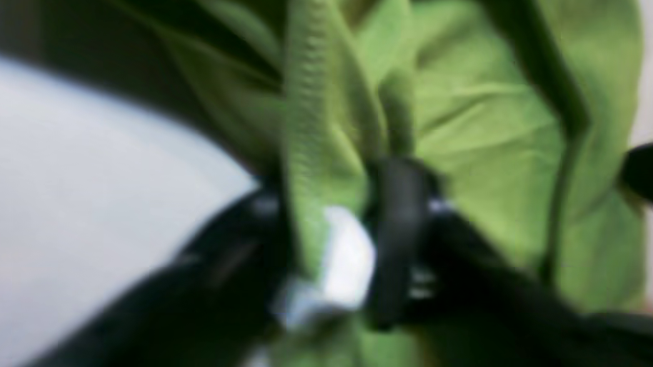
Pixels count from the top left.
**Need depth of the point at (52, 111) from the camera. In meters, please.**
0.09m

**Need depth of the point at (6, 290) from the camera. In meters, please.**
0.08m

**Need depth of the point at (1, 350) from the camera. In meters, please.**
0.08m

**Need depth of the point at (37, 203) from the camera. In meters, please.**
0.08m

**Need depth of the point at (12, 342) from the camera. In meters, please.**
0.08m

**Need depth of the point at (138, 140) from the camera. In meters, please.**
0.09m

